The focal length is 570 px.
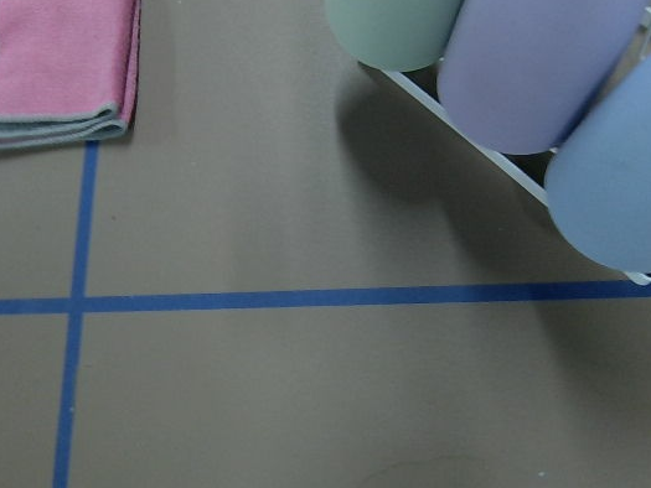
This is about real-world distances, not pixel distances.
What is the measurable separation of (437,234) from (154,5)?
26.2cm

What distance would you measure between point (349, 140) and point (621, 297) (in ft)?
0.60

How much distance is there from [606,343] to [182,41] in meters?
0.33

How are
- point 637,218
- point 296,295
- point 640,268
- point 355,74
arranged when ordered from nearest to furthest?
point 637,218 < point 640,268 < point 296,295 < point 355,74

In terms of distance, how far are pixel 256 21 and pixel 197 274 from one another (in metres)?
0.18

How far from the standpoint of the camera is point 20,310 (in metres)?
0.38

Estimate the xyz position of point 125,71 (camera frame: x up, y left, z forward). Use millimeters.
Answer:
(119, 137, 395)

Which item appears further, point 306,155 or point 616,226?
point 306,155

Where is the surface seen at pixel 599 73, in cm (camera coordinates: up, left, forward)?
(6.9, -11.2, 23.2)

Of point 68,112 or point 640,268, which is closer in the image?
point 640,268

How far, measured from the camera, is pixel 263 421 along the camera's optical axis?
1.087 feet

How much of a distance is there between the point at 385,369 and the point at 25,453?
22.9cm

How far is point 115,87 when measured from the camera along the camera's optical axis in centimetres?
38.7

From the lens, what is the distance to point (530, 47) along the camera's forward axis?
22.4 centimetres

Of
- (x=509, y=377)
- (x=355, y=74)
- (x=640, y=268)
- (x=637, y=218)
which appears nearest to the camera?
(x=637, y=218)

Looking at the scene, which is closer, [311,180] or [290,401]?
[290,401]

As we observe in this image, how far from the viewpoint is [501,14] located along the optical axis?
0.735ft

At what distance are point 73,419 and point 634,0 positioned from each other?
0.36 m

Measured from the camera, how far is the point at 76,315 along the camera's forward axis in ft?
1.21

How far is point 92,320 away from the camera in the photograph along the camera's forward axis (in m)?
0.37

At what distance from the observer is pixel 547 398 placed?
1.006ft

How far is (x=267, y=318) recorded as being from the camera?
345 mm

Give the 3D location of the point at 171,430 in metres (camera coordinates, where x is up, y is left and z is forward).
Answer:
(-0.111, 0.091, 0.340)
